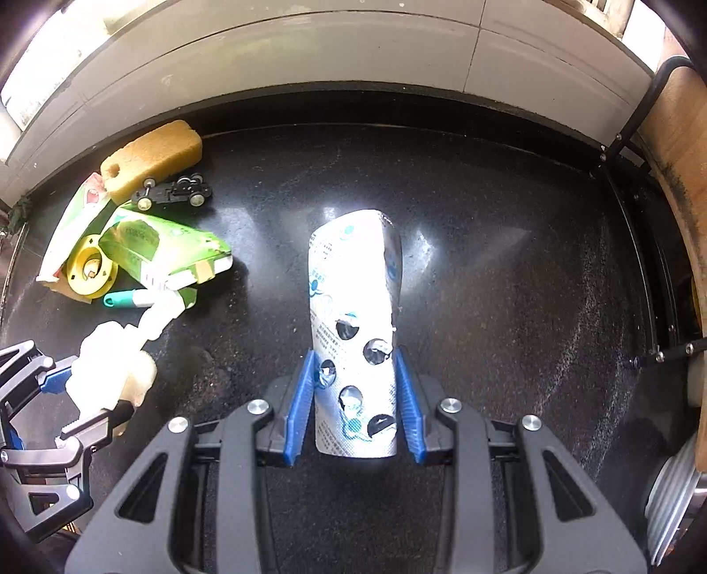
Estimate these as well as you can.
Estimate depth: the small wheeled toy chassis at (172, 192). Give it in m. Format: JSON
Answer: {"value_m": 0.178}
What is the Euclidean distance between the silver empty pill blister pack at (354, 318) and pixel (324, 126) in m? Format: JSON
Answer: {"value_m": 0.208}
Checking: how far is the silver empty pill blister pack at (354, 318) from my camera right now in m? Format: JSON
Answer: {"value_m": 0.111}
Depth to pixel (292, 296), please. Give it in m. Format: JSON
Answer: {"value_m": 0.171}
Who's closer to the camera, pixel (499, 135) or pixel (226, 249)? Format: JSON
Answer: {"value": "pixel (226, 249)"}
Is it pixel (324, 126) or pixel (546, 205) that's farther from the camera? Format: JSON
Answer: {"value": "pixel (324, 126)"}
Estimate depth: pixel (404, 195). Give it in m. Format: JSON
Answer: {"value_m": 0.196}
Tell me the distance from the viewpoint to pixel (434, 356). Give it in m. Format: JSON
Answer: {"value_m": 0.157}
